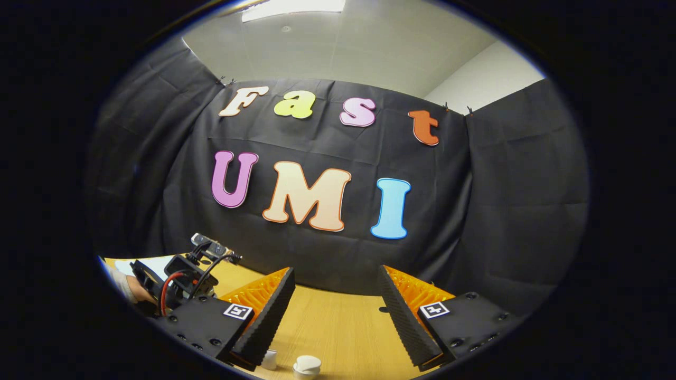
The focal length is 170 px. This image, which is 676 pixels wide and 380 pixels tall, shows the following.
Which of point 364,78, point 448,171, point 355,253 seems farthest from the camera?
point 364,78

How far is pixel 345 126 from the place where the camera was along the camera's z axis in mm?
855

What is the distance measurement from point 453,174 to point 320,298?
1003mm

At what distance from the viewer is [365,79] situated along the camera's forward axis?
2039mm

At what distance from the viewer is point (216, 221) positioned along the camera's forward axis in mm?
719

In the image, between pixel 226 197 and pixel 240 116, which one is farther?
pixel 240 116

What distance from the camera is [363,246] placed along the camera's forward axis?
2.381ft

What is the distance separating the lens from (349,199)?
77.3 centimetres

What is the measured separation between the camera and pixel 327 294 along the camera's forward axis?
0.672 metres

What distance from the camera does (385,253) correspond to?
2.365 ft

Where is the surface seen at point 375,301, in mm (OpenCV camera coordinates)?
(176, 587, 645)

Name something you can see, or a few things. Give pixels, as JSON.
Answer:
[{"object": "small white bottle", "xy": [269, 360]}, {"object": "small white jar", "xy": [307, 365]}]

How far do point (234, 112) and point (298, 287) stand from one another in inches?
49.09

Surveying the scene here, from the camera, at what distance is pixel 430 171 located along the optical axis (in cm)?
81.0

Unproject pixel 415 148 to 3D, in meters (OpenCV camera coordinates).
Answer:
(0.422, -0.287, 0.836)

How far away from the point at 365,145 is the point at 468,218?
755 mm

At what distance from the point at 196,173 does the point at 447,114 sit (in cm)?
172.1

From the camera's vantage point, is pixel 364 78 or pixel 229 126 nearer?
pixel 229 126
